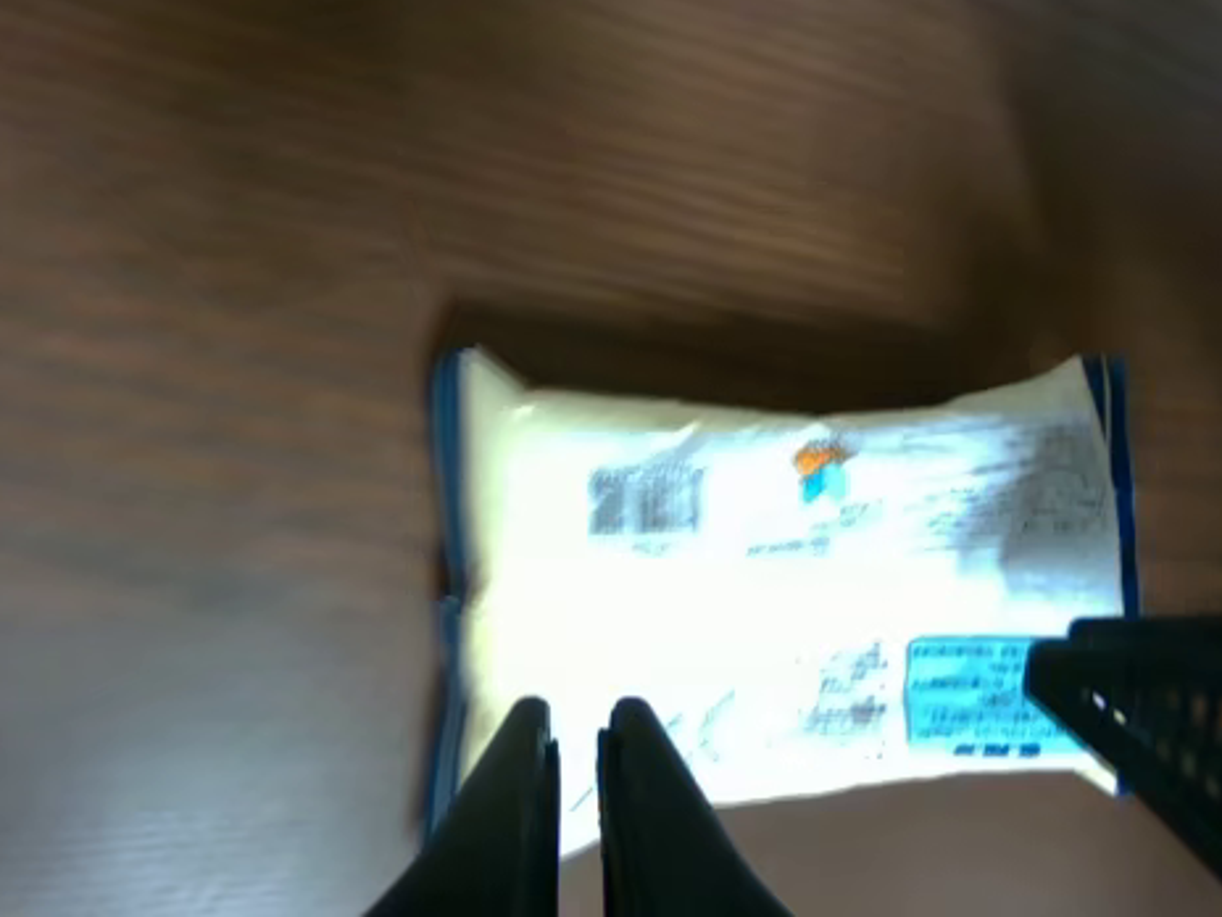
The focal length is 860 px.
Question: Determine the physical width of the small barcode. (Unit: centimeters)
Answer: 1.6cm

Question: In the real world, how long is the small barcode (centimeters)?
Answer: 2.6cm

Question: Where along the depth axis is the small barcode, counting from the camera (centimeters)?
Answer: 20.0cm

